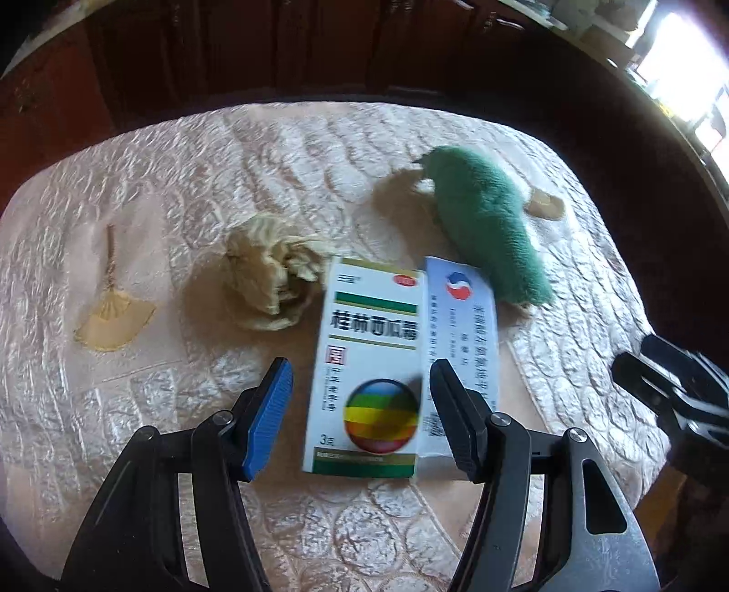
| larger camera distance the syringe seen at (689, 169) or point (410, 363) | Not visible. |
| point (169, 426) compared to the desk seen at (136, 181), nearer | Point (169, 426). |
